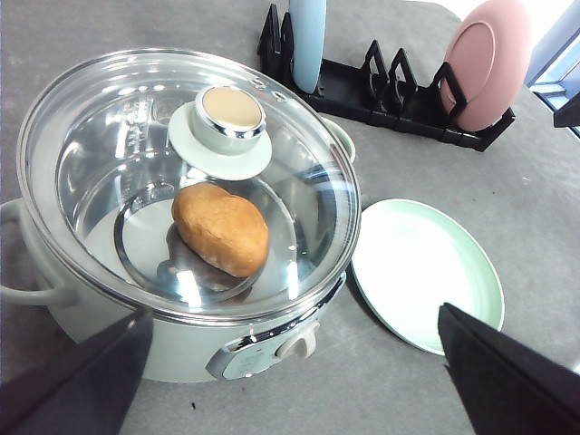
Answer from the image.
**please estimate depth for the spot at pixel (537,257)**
61.4 centimeters

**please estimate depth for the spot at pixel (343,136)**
41.2 centimeters

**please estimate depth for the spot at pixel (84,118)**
30.3 centimeters

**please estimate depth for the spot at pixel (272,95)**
35.4 centimeters

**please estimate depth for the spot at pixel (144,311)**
12.2 centimeters

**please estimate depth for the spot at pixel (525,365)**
8.7 centimeters

